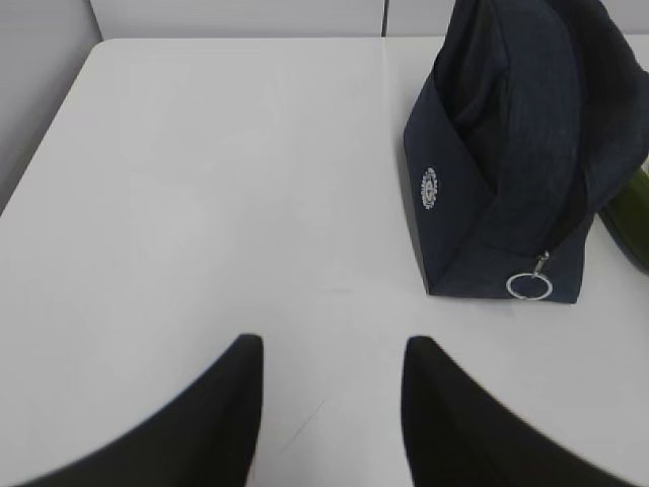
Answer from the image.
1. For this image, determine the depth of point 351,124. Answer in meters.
Around 0.558 m.
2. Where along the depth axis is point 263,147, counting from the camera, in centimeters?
About 53.1 cm.
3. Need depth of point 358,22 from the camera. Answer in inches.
Looks like 26.9 in.
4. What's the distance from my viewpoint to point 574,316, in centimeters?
It's about 40.8 cm away.
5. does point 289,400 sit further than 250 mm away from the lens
yes
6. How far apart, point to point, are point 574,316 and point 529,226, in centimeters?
About 12.8 cm.
